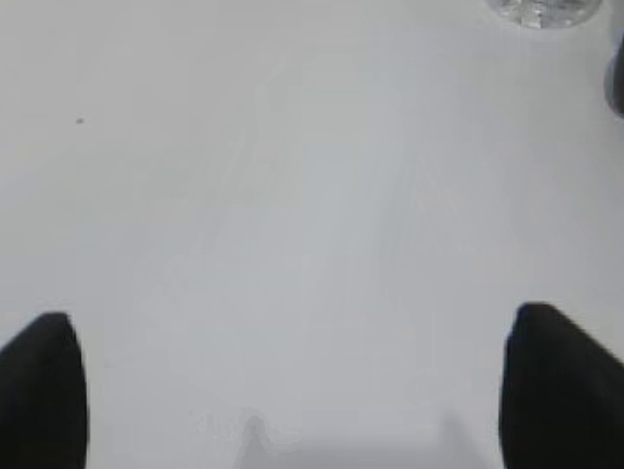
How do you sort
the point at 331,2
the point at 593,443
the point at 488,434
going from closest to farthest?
the point at 593,443, the point at 488,434, the point at 331,2

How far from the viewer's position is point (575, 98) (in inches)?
13.60

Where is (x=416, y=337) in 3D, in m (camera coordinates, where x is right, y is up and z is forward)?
(0.035, -0.034, 0.290)

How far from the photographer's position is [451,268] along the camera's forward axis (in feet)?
0.997

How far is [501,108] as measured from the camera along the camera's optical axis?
0.345 metres

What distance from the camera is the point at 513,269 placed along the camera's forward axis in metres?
0.302

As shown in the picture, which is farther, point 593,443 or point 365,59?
point 365,59

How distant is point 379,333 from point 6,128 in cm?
18.5

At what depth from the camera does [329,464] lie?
0.269m

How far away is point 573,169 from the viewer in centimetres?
32.6

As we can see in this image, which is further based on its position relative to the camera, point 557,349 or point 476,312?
point 476,312

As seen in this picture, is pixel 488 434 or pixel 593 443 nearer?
pixel 593 443

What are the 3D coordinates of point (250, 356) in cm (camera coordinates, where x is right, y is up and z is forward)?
(-2.1, -4.1, 29.4)

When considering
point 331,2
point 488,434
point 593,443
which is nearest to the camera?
point 593,443

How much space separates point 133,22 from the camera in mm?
394

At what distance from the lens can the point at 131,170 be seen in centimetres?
33.9

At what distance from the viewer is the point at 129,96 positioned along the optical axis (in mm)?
364

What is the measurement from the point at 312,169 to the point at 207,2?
0.116 meters

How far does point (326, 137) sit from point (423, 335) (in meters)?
0.093

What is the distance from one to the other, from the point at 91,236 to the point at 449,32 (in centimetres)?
17.3

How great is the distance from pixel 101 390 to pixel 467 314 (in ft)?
0.410

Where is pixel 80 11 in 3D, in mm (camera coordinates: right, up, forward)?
(-108, 104, 402)

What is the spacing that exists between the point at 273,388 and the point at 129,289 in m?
0.065
